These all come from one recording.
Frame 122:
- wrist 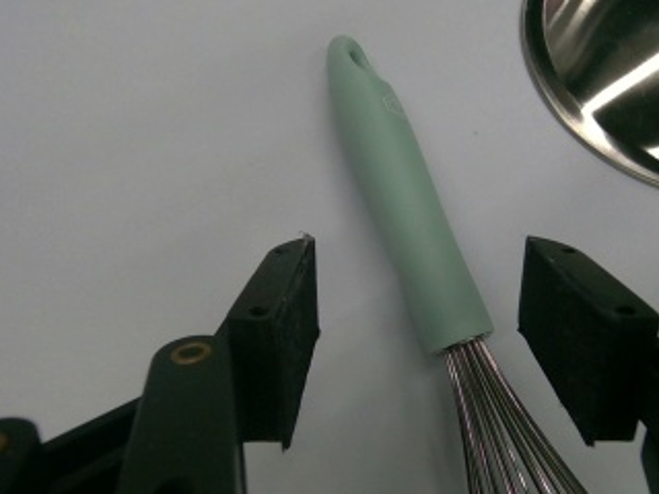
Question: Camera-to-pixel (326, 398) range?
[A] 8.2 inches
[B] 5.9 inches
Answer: B

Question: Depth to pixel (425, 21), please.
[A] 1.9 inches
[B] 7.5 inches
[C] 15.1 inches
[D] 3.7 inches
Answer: B

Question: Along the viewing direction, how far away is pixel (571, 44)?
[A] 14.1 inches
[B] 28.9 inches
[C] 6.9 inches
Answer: C

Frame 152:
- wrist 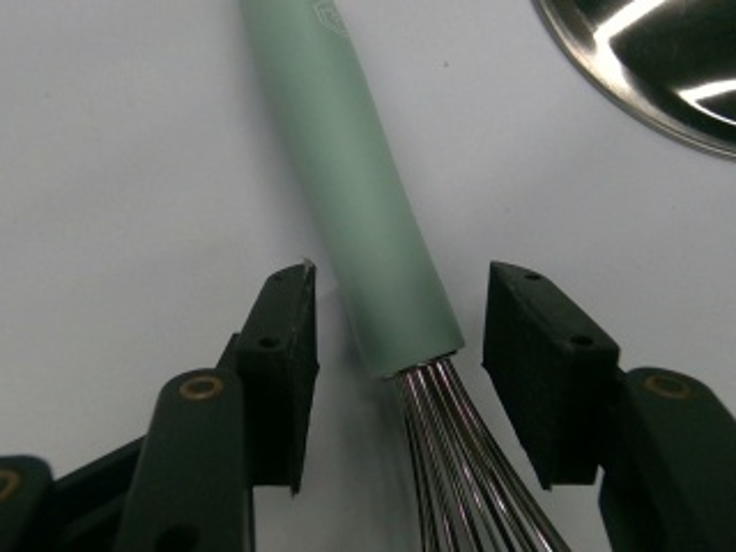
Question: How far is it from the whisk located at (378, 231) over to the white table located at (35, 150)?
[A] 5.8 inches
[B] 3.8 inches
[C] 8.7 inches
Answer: B

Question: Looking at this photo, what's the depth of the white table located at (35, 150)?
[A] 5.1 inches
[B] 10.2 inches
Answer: A

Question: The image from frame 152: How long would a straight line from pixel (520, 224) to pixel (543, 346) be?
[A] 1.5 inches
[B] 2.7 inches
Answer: B

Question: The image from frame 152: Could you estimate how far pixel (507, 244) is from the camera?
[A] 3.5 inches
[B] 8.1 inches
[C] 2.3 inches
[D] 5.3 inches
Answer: D

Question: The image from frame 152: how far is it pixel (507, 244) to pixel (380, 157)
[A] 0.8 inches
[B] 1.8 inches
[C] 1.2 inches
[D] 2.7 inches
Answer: B

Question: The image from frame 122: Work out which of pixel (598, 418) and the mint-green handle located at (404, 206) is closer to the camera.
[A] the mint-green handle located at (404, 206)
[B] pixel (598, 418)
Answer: B

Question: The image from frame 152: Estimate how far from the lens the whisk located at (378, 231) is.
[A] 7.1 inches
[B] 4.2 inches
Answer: B

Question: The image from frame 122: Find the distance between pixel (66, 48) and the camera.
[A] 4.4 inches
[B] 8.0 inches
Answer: B

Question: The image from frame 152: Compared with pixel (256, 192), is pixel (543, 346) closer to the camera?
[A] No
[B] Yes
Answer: B

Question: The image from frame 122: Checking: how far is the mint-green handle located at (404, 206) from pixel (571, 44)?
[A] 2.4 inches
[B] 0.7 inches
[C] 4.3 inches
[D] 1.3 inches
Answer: C

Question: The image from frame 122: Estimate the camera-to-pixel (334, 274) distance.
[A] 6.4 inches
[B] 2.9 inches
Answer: A

